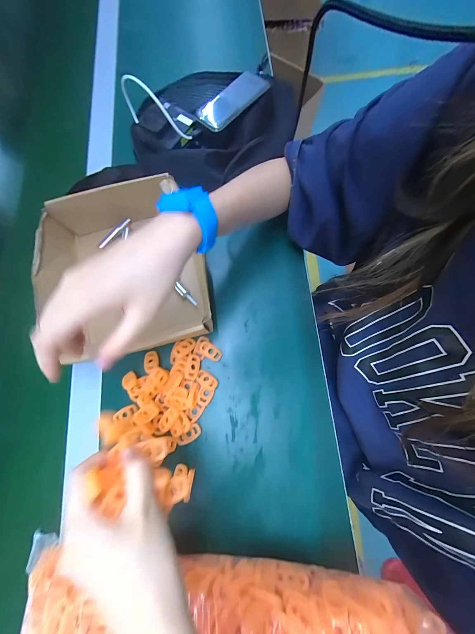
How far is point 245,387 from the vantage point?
0.324m

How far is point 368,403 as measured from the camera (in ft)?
0.957

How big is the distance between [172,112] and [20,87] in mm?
1276

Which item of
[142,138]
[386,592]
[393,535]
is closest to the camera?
[386,592]

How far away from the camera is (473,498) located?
19.2 cm

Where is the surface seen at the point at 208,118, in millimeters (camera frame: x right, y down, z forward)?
(-43, -298, 367)

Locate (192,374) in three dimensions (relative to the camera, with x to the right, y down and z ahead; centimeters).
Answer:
(-5.8, 7.4, 31.3)

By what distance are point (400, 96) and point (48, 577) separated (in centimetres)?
52.5

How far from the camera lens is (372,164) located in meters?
0.223

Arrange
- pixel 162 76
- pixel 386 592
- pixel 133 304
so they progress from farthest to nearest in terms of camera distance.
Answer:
pixel 162 76
pixel 386 592
pixel 133 304

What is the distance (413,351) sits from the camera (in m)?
0.212

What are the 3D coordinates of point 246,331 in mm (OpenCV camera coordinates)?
(13, 21, 345)

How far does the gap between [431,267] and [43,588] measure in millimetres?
434

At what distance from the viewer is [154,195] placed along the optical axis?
0.347 m

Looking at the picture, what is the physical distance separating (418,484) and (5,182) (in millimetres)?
1310

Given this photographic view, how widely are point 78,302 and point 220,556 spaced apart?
287 mm

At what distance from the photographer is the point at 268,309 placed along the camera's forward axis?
35.1 cm

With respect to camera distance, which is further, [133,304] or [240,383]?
[240,383]

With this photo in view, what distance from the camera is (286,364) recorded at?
332 mm

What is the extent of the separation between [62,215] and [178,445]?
34.1cm

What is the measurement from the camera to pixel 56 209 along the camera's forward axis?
1.057 feet

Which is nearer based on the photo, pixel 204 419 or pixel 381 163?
pixel 381 163
